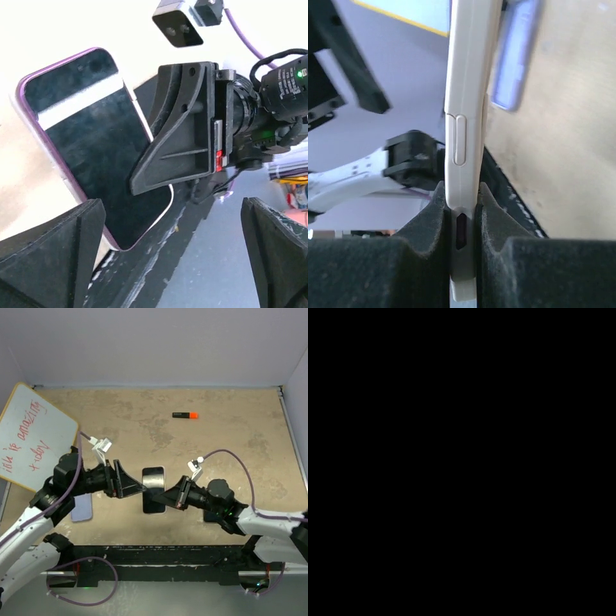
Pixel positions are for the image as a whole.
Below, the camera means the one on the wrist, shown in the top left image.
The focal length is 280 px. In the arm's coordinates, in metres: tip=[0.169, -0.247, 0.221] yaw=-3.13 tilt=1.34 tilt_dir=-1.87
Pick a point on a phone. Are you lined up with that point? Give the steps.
Phone: at (95, 141)
Spot straight below the gripper: (8, 227)
Gap right in the picture ≈ -0.013 m (measured in the arm's xy plane; from this camera angle, the point appears right of the landing spot)
Gap up in the picture ≈ 0.047 m
Picture right, in the arm's axes = (cos(yaw), sin(yaw)) = (cos(-3.13), sin(-3.13)) = (-1.000, -0.012)
Picture up, in the arm's axes = (-sin(yaw), cos(yaw)) = (0.012, -1.000)
Move = gap right × picture right + gap up × picture up = -0.013 × (-1.000, -0.012) + 0.047 × (0.012, -1.000) = (0.014, -0.047) m
Target = tip + move = (0.169, -0.247) + (0.014, -0.047) = (0.183, -0.294) m
Length of the move = √(0.014² + (-0.047)²) = 0.049 m
Lined up (within 0.02 m)? 0.049 ≥ 0.02, so no
